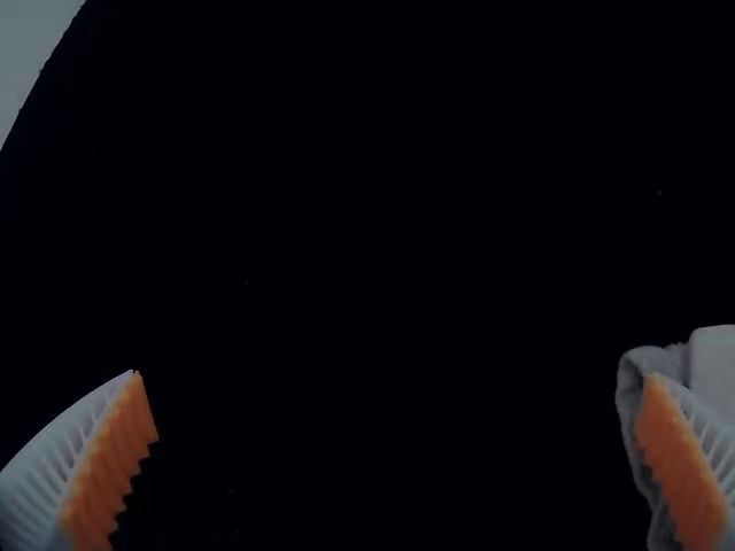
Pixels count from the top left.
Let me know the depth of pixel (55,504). 3.1 inches
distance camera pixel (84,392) 7.7 inches
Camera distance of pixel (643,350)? 7.2 inches
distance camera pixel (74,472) 3.4 inches
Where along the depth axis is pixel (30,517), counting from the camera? 2.9 inches
